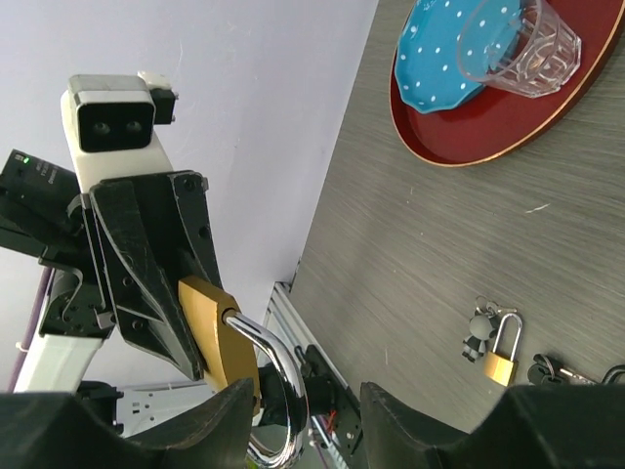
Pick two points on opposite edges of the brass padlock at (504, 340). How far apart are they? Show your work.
Real span ~ 7.5 cm
Edges: (497, 381), (510, 313)
Span in pixels = sqrt((510 - 497)**2 + (381 - 313)**2) = 69 px
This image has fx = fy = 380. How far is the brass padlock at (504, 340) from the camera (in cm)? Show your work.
Depth = focal length * real span / span in pixels = 380 * 7.5 / 69 = 41.3 cm
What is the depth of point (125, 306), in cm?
21.8
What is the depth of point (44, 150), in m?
0.584
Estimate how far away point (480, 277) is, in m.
0.439
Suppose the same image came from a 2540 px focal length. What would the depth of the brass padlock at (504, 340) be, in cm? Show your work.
Depth = focal length * real span / span in pixels = 2540 * 7.5 / 69 = 276.1 cm
